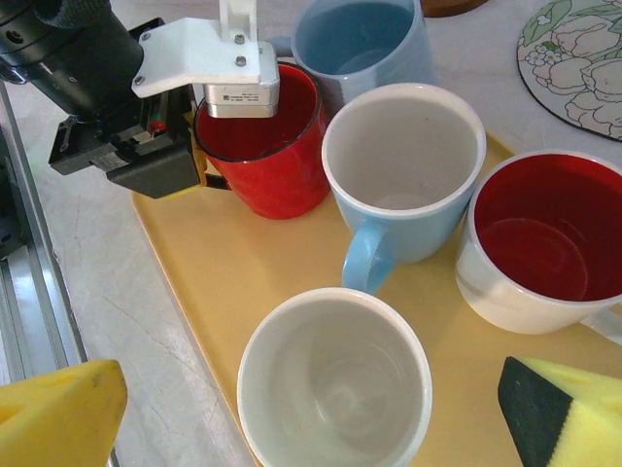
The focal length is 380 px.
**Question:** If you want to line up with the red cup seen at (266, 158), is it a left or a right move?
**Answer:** Left.

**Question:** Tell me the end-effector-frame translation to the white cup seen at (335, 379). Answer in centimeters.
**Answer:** 1.7 centimeters right / 11.9 centimeters down / 11.1 centimeters forward.

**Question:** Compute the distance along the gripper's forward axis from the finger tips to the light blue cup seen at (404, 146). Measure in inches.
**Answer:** 7.1 inches.

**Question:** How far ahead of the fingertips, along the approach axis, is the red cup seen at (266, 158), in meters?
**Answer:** 0.162 meters.

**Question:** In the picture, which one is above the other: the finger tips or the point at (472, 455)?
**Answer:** The finger tips.

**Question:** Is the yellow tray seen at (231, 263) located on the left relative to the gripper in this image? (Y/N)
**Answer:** Y.

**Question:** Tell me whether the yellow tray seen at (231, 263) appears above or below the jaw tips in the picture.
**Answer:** Above.

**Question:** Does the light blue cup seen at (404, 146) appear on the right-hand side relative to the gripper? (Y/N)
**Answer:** Y.

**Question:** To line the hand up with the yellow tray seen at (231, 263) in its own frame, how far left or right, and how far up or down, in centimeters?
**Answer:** 6.2 centimeters left / 8.3 centimeters down.

